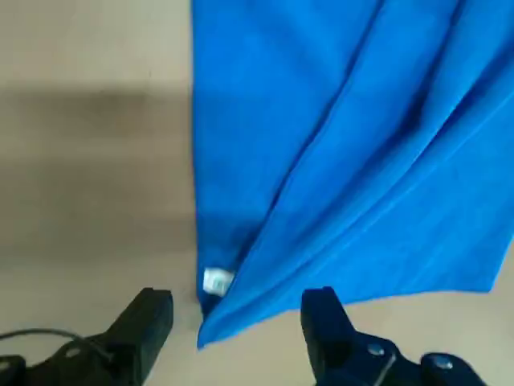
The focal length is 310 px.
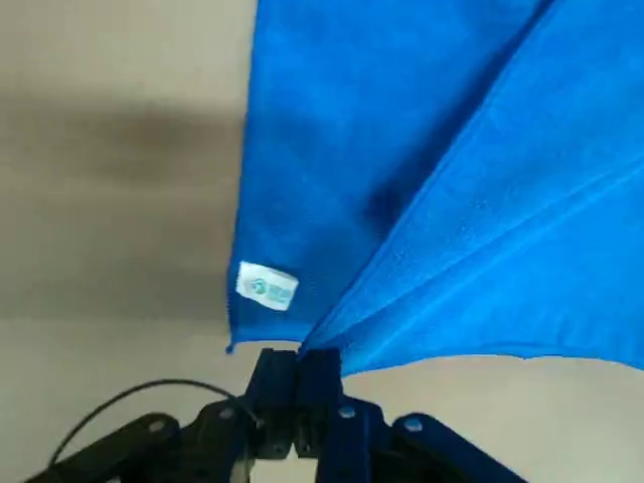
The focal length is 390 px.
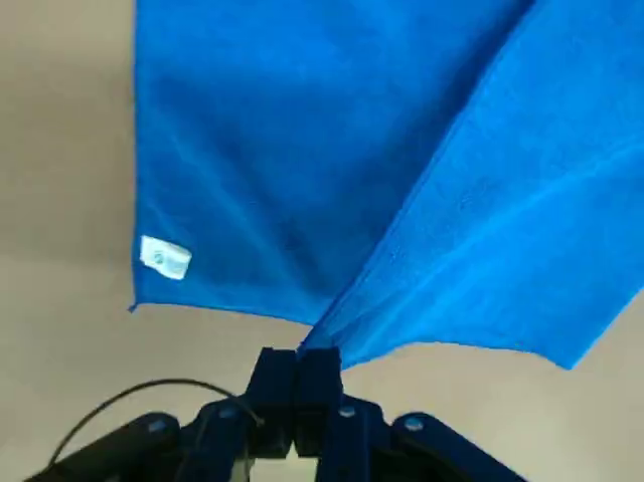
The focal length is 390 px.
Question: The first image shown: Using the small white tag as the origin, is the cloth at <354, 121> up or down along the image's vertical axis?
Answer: up

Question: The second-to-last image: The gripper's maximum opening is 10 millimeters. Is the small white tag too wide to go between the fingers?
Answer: yes

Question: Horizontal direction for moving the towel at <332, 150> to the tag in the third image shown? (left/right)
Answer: left

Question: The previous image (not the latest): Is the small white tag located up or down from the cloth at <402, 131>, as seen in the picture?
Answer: down

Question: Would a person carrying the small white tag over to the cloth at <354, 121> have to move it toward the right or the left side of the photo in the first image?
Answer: right

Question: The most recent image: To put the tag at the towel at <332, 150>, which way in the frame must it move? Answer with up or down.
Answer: up

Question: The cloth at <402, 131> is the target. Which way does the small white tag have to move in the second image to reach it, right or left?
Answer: right

